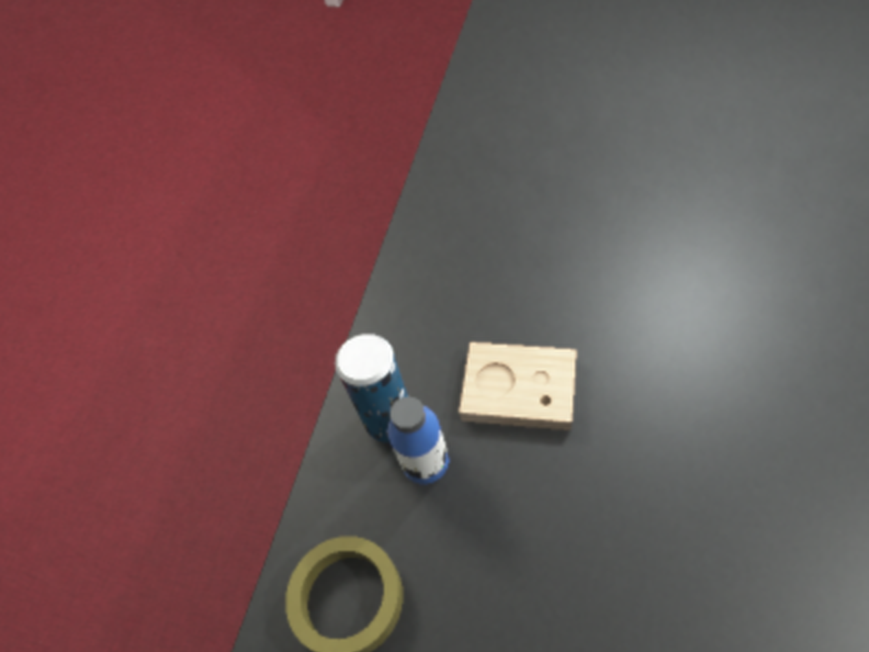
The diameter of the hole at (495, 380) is 4.2 centimeters.
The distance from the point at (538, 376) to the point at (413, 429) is 17.6 centimeters.
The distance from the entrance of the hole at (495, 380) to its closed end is 0.5 centimeters.
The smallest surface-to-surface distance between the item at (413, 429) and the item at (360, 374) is 1.1 centimeters.
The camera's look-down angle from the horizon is 56 deg.
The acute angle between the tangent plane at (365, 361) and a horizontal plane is 0 deg.
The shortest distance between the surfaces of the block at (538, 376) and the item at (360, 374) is 4.9 centimeters.
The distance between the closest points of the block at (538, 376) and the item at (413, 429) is 3.3 centimeters.
